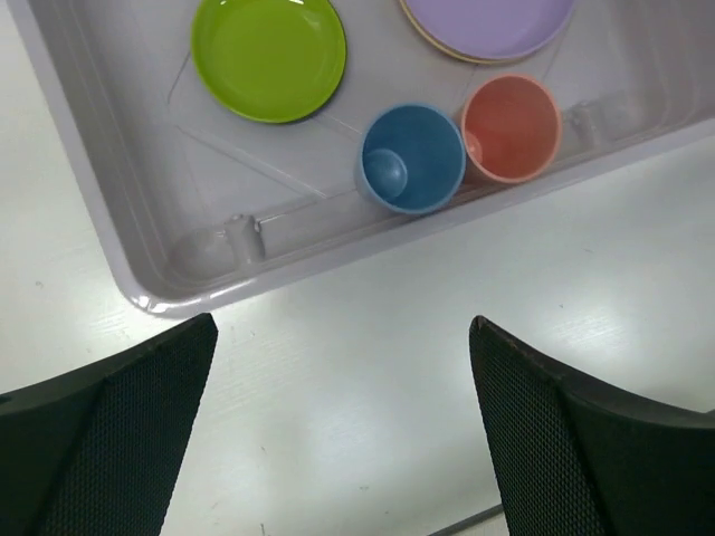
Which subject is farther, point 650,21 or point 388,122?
point 650,21

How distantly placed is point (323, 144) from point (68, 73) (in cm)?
22.9

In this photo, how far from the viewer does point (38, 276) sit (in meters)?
0.438

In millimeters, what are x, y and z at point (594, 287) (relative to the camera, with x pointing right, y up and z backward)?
(280, -18, -514)

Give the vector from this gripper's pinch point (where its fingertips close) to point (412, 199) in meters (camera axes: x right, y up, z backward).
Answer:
(0.058, 0.085, -0.261)

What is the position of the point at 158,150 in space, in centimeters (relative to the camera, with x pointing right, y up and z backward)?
(-20.1, 12.3, -44.0)

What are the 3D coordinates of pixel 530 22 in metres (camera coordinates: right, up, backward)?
(0.189, 0.272, -0.474)

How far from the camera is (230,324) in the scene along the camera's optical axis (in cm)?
46.4

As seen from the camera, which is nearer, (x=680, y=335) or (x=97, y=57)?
(x=97, y=57)

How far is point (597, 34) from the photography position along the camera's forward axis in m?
0.496

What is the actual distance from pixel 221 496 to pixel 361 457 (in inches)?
6.15

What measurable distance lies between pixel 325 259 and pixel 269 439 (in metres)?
0.232

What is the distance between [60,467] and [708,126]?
1.732 ft

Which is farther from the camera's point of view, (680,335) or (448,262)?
(680,335)

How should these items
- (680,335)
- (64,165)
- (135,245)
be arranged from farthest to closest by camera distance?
(680,335) → (64,165) → (135,245)

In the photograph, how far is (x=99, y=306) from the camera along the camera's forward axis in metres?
0.447

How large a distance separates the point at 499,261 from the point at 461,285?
2.04 inches

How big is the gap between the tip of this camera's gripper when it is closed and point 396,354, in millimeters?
350

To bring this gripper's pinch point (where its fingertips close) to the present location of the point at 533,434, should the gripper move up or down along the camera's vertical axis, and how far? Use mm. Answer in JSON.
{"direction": "down", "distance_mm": 18}

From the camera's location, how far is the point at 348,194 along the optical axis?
18.51 inches

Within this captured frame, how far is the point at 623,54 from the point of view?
1.618 feet

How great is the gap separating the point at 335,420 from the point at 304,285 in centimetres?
15.3

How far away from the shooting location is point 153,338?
118 millimetres

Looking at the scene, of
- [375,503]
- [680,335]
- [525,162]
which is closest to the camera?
[525,162]

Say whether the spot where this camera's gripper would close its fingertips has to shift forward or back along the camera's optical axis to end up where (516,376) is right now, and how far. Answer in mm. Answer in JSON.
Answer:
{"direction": "back", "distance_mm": 46}

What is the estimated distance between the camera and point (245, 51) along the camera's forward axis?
44.3cm

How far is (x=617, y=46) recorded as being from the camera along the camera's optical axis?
1.623 ft
